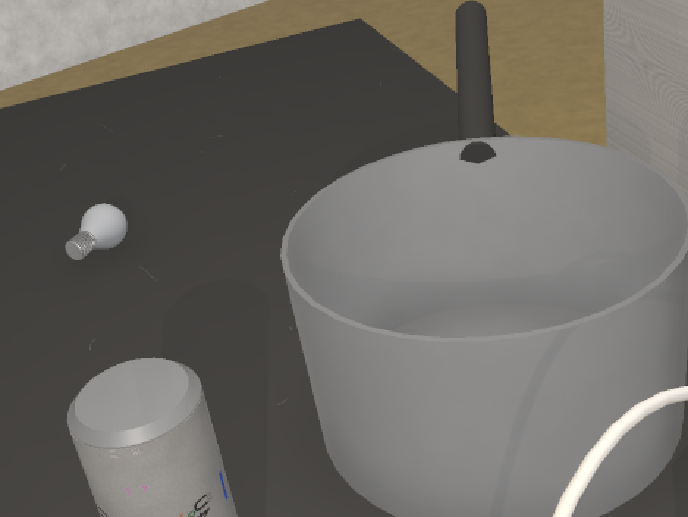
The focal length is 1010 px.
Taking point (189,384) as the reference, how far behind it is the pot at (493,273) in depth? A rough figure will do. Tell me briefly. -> About 9 inches further away.
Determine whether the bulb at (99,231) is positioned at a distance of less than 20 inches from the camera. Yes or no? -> no
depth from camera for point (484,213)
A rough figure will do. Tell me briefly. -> Maybe 24 inches.
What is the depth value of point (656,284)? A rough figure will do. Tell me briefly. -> Around 17 inches.
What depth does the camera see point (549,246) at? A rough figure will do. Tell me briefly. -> 24 inches or so.
